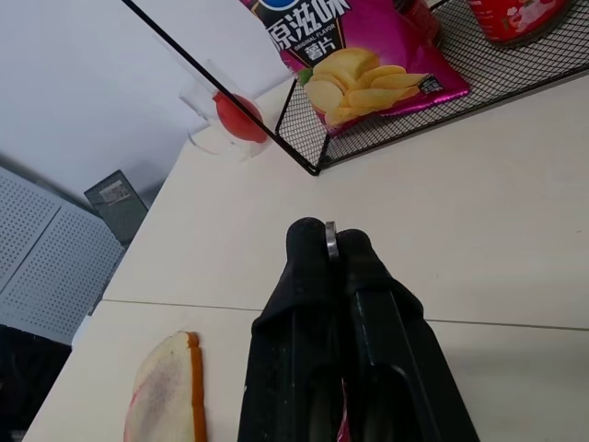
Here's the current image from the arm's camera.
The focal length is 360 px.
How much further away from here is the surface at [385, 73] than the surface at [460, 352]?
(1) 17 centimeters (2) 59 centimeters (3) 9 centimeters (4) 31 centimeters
3
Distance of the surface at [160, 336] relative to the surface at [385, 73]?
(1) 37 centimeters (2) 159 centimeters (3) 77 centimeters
1
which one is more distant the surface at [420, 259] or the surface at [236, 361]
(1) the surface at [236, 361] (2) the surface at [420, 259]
1
